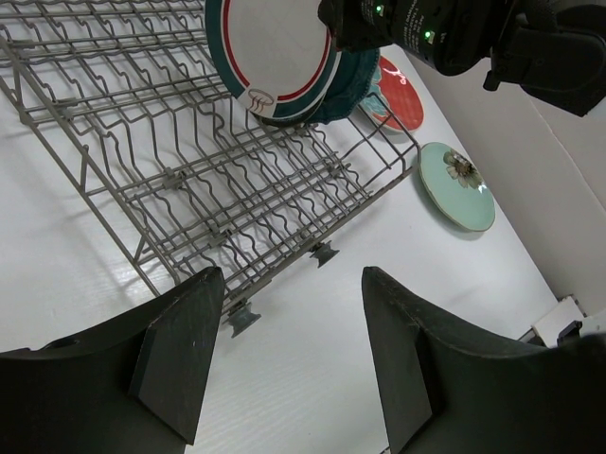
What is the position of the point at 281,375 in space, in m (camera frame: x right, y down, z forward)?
(-0.025, 0.150, 0.389)

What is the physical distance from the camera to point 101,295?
1.099 feet

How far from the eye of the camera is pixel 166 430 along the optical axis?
9.0cm

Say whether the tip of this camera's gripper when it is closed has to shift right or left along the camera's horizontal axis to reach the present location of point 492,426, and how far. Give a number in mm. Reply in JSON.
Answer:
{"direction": "right", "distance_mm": 33}

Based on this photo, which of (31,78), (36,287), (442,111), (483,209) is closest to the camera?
(36,287)

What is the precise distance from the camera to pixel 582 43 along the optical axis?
0.210 m

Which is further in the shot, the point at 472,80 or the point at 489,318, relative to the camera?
the point at 472,80

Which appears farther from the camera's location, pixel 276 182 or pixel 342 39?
pixel 276 182

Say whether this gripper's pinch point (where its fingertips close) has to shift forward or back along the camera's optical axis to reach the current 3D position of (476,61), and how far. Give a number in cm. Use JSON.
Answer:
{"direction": "forward", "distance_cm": 9.8}

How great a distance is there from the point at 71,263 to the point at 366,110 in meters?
0.536

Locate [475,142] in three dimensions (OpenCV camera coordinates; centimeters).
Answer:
(39.7, -21.0, 86.0)

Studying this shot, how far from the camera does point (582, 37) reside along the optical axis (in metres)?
0.210

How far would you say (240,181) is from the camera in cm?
47.2

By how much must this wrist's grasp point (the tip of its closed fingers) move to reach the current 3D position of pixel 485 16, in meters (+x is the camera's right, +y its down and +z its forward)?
(0.117, -0.150, 0.077)

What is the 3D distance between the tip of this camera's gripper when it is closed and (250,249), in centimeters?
28.9

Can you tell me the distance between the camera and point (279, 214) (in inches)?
18.88

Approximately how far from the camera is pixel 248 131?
20.19 inches

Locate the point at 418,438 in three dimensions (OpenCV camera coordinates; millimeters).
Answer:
(24, 44, 79)

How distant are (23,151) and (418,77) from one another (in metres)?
0.812

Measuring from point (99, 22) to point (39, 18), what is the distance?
0.209 ft

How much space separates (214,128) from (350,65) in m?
0.201

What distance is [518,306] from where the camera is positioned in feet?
2.198

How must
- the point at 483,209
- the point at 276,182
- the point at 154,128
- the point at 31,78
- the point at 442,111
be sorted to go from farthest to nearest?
the point at 442,111 > the point at 483,209 > the point at 276,182 > the point at 154,128 > the point at 31,78

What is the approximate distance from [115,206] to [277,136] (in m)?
0.252

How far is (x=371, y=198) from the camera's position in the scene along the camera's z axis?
0.497 meters

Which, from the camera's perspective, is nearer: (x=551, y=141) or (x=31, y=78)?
(x=31, y=78)

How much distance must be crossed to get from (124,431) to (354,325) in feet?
1.356
